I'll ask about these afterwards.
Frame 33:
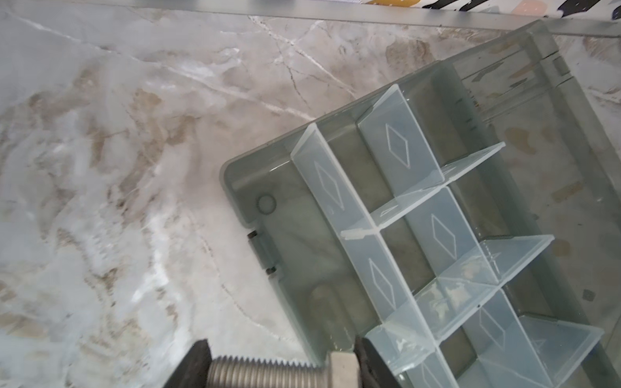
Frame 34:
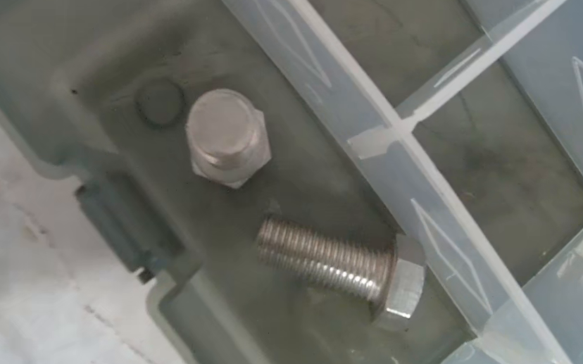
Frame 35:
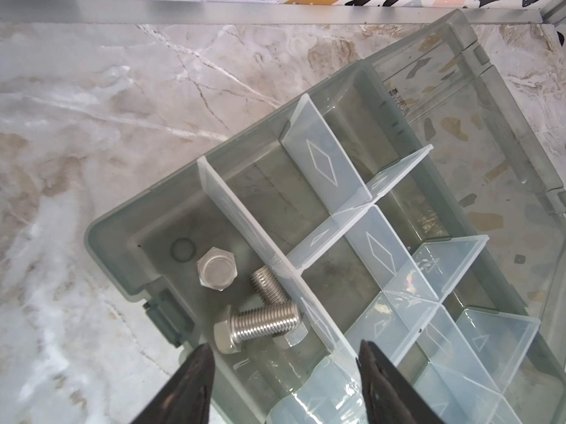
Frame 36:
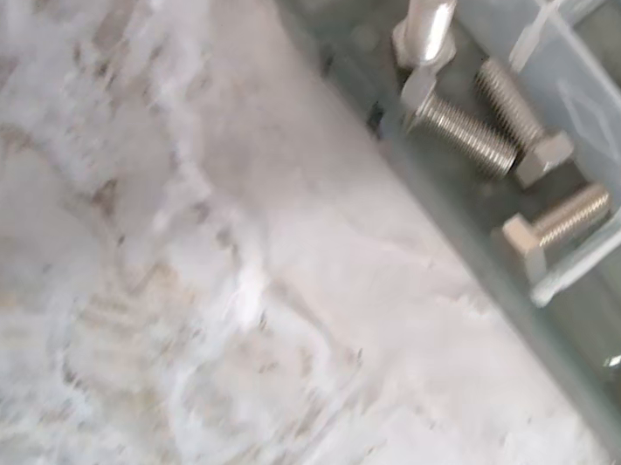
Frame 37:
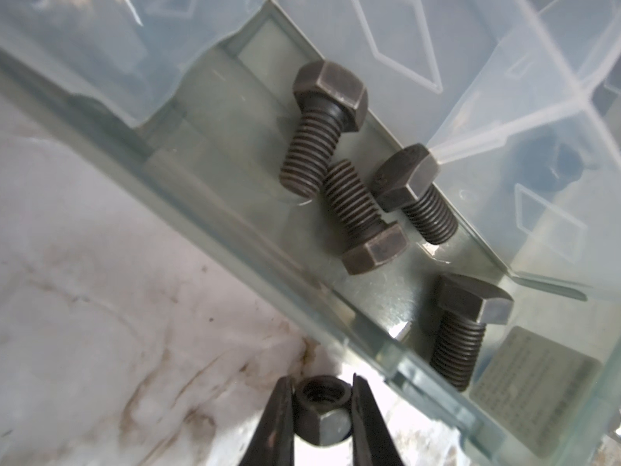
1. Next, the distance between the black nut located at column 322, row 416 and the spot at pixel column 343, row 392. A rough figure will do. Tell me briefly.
Looks like 0.01 meters.
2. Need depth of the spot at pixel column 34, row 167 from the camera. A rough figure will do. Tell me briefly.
Looks like 0.08 meters.
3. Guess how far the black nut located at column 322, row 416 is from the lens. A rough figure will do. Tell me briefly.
Depth: 0.08 meters.
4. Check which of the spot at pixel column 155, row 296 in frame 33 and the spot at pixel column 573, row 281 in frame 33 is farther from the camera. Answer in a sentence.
The spot at pixel column 573, row 281 in frame 33 is the farther one.
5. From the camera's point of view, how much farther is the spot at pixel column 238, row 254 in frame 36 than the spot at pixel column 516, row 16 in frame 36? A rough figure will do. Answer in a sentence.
Depth difference is 0.04 meters.
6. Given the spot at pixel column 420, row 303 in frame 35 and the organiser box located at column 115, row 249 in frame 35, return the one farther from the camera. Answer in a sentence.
The spot at pixel column 420, row 303 in frame 35 is the farther one.
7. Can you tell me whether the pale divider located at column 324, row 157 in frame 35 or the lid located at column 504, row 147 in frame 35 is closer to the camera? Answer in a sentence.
The pale divider is closer.
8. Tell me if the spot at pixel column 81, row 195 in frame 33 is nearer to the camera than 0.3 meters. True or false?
True.
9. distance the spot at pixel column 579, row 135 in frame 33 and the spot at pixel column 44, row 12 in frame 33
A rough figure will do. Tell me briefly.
About 0.52 meters.
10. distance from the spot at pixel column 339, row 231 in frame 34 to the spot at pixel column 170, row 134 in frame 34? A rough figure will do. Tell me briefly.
About 0.06 meters.
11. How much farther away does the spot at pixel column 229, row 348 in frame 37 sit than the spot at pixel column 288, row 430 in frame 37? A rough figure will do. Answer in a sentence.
The gap is 0.02 meters.
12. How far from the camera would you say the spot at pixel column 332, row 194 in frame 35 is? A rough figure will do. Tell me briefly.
Roughly 0.17 meters from the viewpoint.
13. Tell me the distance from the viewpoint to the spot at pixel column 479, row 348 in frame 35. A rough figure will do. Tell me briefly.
Around 0.18 meters.
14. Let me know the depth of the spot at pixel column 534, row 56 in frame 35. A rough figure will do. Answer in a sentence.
It's 0.32 meters away.
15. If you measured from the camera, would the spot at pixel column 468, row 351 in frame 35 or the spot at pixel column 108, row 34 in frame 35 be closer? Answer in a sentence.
That's the spot at pixel column 468, row 351 in frame 35.
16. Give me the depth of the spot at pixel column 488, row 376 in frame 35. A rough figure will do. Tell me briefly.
Depth: 0.14 meters.
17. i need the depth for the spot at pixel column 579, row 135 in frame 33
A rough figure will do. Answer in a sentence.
The depth is 0.33 meters.
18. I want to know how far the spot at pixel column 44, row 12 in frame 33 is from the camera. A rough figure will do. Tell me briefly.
About 0.18 meters.
